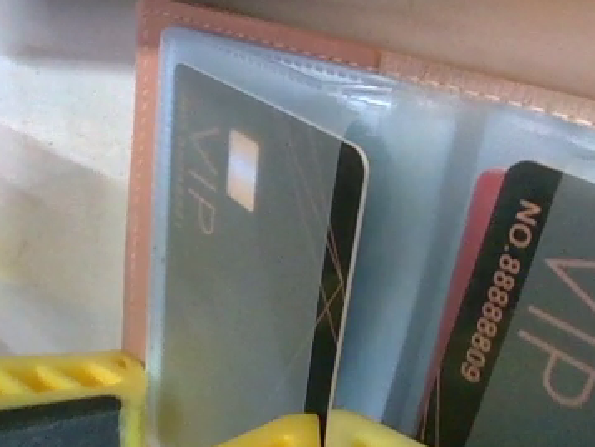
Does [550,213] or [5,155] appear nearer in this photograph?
[550,213]

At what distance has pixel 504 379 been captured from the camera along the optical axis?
8.4cm

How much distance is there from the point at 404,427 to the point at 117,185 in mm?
91

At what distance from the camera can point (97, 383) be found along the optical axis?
0.450ft

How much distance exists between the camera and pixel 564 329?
7.8 centimetres

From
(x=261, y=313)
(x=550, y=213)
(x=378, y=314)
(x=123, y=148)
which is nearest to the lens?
(x=550, y=213)

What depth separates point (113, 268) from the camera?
16.0cm

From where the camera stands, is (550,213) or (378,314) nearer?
(550,213)

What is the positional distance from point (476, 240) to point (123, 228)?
0.094 m

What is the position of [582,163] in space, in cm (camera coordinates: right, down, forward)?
(3.4, -0.7, 7.7)

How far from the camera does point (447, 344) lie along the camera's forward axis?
0.090 m

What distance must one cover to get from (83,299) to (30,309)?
3.2cm

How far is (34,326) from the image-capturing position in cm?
19.3

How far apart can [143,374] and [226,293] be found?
0.114 ft

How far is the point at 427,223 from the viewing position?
9.2 centimetres

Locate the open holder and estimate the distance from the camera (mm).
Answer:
[138,150], 146 mm

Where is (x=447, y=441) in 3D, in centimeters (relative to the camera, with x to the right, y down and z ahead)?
(2.1, 3.0, 9.1)

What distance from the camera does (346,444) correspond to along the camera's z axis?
8.1 cm
